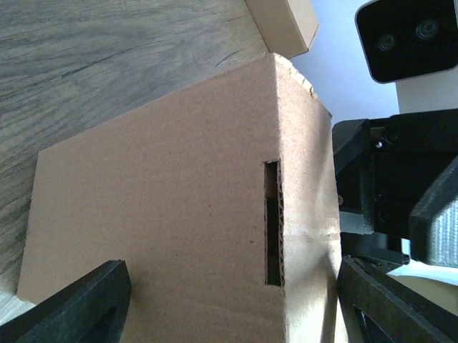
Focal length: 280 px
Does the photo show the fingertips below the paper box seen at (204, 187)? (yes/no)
Yes.
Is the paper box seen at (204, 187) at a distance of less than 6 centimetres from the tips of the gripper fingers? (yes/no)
Yes.
